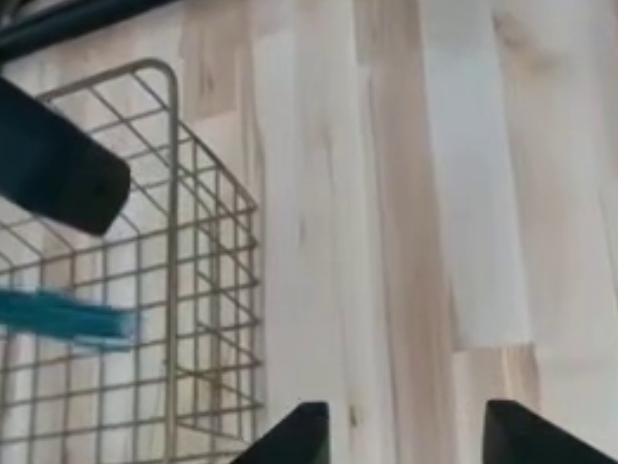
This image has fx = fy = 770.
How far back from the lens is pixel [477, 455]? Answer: 38.1 centimeters
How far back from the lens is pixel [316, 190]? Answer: 47.9 centimeters
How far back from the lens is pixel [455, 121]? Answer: 45.3 centimeters
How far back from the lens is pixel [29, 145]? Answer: 21.0 centimeters
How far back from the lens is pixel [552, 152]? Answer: 42.1 centimeters
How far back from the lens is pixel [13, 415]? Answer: 52.2 centimeters
